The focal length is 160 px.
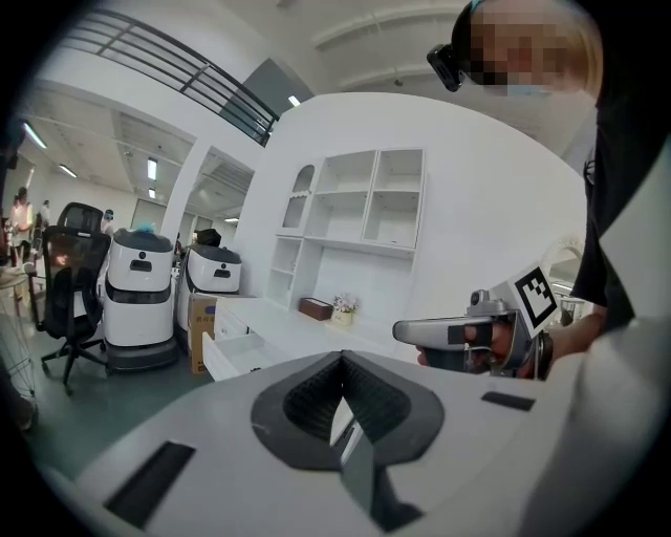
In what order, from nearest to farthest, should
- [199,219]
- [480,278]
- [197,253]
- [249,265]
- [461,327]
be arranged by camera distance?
[461,327] < [480,278] < [197,253] < [249,265] < [199,219]

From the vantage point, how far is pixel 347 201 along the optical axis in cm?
106.6

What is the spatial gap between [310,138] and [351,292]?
1.85m

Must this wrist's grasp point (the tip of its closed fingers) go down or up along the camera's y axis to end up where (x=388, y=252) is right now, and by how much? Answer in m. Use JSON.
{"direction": "up", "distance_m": 0.149}

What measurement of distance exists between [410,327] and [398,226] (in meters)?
0.95

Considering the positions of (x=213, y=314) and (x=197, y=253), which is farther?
(x=197, y=253)

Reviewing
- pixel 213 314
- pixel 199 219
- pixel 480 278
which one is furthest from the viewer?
pixel 199 219

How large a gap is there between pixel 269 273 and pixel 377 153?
3.746ft

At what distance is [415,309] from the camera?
89.1cm

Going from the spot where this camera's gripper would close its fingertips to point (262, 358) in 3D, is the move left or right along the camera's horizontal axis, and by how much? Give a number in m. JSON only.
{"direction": "left", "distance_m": 0.348}

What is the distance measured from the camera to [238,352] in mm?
592

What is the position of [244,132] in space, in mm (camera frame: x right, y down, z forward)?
(-1510, -2222, 1866)

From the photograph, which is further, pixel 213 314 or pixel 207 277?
pixel 207 277

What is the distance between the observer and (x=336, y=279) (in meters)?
1.17

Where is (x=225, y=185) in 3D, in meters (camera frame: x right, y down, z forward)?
(-2.511, -1.889, 2.869)

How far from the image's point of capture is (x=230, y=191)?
3.10 m

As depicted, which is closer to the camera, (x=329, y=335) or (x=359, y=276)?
(x=329, y=335)

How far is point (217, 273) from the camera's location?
51.68 inches

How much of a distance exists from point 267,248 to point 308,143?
1.34m

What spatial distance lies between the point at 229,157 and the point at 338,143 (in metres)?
1.70

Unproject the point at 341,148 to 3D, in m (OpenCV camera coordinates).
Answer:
(0.035, -1.181, 1.324)

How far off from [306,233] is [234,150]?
2104mm

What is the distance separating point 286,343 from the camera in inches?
23.72

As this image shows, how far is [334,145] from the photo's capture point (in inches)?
53.88

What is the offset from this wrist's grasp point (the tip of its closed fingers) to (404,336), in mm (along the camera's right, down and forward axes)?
(70, 26, 60)

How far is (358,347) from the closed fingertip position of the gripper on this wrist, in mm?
682

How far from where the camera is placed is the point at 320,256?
1.24m
